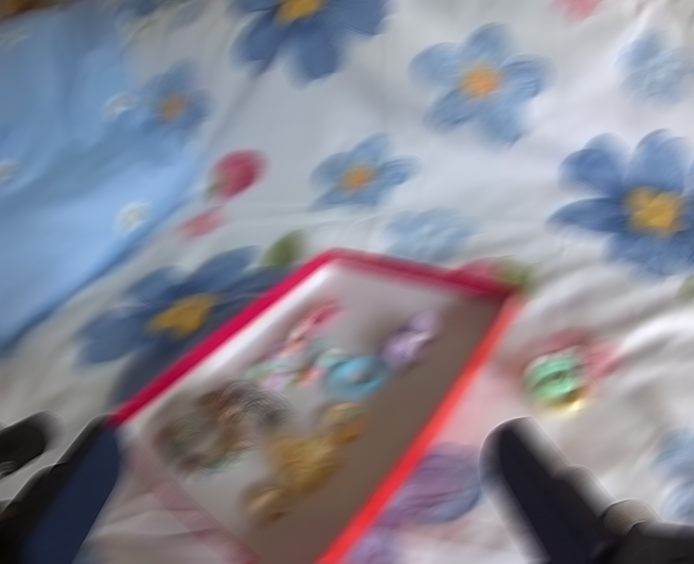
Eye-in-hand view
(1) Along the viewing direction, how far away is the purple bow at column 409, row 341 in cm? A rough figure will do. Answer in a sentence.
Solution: The picture puts the purple bow at column 409, row 341 at a depth of 34 centimeters.
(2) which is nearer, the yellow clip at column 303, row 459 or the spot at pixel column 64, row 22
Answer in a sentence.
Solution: Of the yellow clip at column 303, row 459 and the spot at pixel column 64, row 22, the lower depth value goes to the yellow clip at column 303, row 459.
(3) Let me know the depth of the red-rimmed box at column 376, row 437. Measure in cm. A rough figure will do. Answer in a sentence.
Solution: From the lens, the red-rimmed box at column 376, row 437 is about 28 centimeters away.
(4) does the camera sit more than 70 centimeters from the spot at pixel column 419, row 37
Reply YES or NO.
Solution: NO
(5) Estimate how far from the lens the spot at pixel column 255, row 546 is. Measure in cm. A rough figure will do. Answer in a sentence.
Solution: The spot at pixel column 255, row 546 has a depth from the camera of 22 centimeters.
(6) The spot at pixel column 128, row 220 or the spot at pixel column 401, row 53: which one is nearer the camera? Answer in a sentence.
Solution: Of the two, the spot at pixel column 128, row 220 and the spot at pixel column 401, row 53, the one nearest the camera is the spot at pixel column 401, row 53.
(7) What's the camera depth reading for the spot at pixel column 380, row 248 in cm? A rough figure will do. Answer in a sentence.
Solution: From the viewpoint of this photo, the spot at pixel column 380, row 248 is 54 centimeters away.
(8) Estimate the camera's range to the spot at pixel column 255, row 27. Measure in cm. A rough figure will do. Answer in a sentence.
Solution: From the lens, the spot at pixel column 255, row 27 is about 62 centimeters away.
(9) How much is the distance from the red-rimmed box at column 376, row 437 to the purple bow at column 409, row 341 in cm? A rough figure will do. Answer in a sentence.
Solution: The distance separating the red-rimmed box at column 376, row 437 and the purple bow at column 409, row 341 is roughly 9 centimeters.
